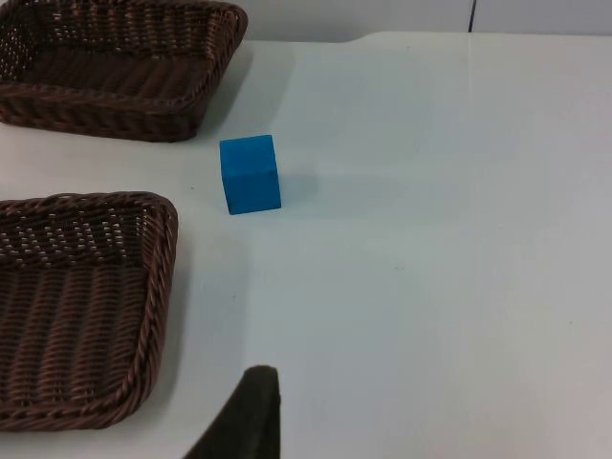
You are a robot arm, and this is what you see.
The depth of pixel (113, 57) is 0.690 m.
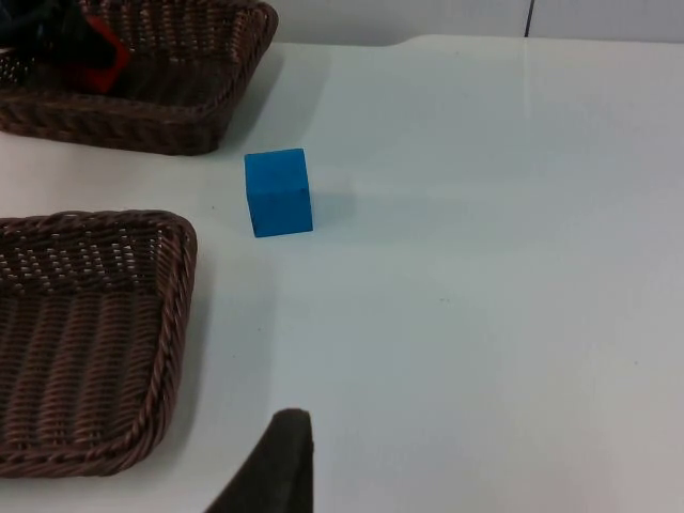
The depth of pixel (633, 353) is 0.450 m.
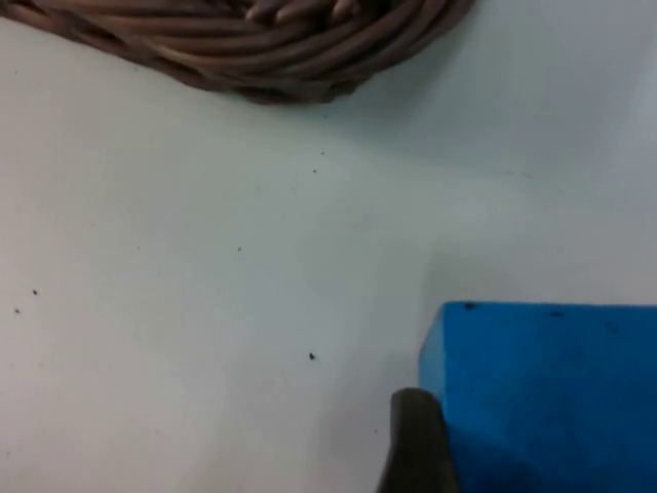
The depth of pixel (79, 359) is 0.159 m.
